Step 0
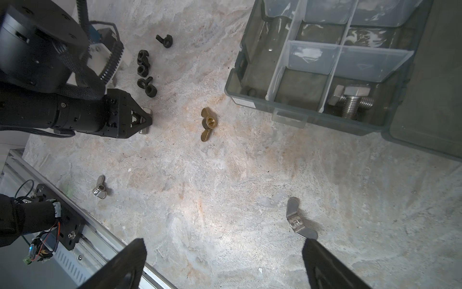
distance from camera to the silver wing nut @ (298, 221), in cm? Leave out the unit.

21.7

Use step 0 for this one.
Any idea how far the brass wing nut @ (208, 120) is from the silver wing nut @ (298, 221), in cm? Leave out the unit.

19.8

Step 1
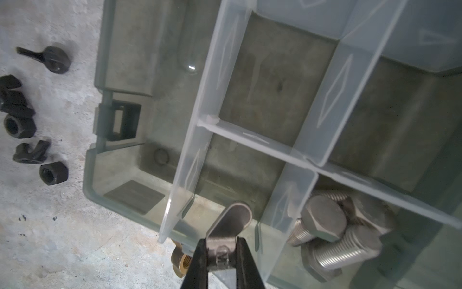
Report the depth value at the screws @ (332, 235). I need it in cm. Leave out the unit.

9.3

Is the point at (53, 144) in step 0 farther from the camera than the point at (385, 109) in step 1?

Yes.

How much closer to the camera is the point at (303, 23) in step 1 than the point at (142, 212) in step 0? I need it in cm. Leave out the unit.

21.4

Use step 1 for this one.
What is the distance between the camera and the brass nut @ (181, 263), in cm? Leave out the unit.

15.0

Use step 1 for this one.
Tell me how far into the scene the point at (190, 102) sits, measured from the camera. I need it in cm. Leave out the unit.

13.7

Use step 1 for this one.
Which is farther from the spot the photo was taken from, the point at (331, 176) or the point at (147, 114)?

point at (147, 114)

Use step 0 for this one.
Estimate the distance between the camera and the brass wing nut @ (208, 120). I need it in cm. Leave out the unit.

28.0

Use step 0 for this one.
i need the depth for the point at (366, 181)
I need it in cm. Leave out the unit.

21.0

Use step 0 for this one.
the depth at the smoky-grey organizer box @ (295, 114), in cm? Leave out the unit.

20.3

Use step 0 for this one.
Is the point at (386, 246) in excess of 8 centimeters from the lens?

Yes.

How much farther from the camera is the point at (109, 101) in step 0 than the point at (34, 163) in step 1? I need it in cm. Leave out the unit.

7.9

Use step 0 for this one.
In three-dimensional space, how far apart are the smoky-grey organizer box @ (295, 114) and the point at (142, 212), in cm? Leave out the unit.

31.9

